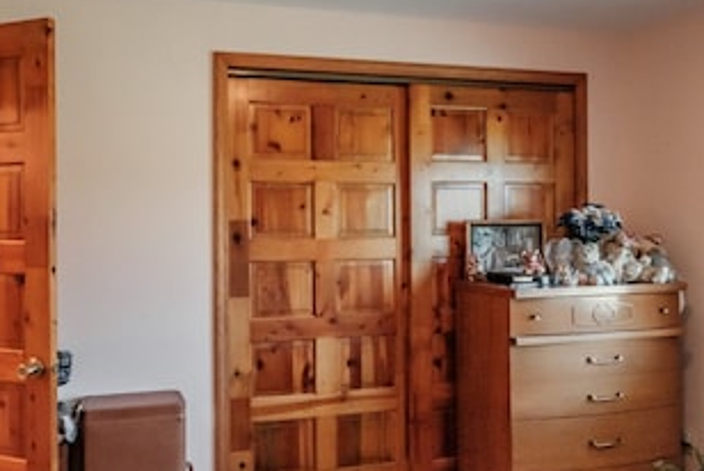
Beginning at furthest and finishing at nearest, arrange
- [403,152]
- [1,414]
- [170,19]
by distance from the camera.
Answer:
1. [403,152]
2. [170,19]
3. [1,414]

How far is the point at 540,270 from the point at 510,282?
0.17 metres

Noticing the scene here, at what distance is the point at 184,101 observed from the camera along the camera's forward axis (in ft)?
9.00

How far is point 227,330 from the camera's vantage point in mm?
2869

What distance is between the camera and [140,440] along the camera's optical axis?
96.4 inches

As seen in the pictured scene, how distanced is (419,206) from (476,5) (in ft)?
3.28

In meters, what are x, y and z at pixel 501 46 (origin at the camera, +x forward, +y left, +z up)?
(3.36, -0.76, 0.99)

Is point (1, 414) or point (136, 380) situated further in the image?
point (136, 380)

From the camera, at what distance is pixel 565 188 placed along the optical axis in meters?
3.57

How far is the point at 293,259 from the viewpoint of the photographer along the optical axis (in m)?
3.03

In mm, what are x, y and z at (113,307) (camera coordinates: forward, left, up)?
(2656, 1056, -313)

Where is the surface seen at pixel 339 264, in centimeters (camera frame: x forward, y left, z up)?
(312, 8, -13)

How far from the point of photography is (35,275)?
6.46 feet

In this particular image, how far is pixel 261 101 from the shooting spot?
2923 mm

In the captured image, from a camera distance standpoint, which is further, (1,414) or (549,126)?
(549,126)

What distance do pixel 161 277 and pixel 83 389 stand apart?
580 millimetres

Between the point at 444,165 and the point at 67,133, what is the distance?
184 cm

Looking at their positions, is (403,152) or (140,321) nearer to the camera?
(140,321)

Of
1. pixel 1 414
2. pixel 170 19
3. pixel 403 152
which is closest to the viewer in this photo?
pixel 1 414

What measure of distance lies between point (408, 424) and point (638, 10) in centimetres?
232

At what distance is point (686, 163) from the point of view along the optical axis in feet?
10.8

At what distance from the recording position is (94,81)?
8.48 feet

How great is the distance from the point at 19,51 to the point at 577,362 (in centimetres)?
262
